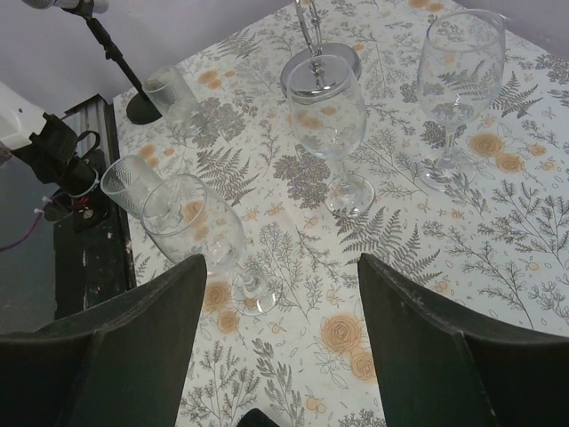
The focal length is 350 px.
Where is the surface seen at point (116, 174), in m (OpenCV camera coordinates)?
(-0.236, -0.060, 0.487)

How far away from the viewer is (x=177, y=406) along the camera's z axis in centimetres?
11.2

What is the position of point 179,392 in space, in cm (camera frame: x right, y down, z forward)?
(-3.5, 5.8, 11.4)

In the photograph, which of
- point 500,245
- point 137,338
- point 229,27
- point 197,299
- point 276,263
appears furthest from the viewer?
point 229,27

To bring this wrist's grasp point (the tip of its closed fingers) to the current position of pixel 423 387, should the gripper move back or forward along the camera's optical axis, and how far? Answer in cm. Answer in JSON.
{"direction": "back", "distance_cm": 6.9}

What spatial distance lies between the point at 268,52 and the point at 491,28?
1.667 feet

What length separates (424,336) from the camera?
0.080 meters

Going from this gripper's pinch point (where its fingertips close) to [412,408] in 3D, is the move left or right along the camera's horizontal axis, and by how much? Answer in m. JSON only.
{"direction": "right", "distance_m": 0.034}

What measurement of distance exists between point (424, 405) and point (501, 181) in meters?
0.428

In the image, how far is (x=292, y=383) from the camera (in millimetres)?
374

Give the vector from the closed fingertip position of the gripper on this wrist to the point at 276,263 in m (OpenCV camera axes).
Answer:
(-0.010, 0.041, 0.309)

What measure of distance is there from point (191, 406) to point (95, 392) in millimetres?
381

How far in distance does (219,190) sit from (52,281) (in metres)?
0.308

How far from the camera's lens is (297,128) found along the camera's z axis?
355 millimetres

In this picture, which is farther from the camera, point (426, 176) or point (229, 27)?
point (229, 27)

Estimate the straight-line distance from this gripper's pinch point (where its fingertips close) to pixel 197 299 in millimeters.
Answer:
37

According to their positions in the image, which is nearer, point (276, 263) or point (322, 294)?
point (322, 294)

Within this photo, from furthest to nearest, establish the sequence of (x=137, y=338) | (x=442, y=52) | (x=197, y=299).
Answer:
(x=442, y=52)
(x=197, y=299)
(x=137, y=338)

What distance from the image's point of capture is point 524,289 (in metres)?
0.358

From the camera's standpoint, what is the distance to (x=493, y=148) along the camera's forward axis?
45.6 cm

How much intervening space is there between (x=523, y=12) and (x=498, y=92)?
0.343m

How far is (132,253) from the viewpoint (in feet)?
1.789

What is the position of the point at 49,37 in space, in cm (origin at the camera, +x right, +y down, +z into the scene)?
(-49.6, -37.8, 72.7)

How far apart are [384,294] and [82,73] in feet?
3.020

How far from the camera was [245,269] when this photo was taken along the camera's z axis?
465mm

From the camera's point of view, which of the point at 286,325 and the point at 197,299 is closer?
the point at 197,299

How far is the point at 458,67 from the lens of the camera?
12.37 inches
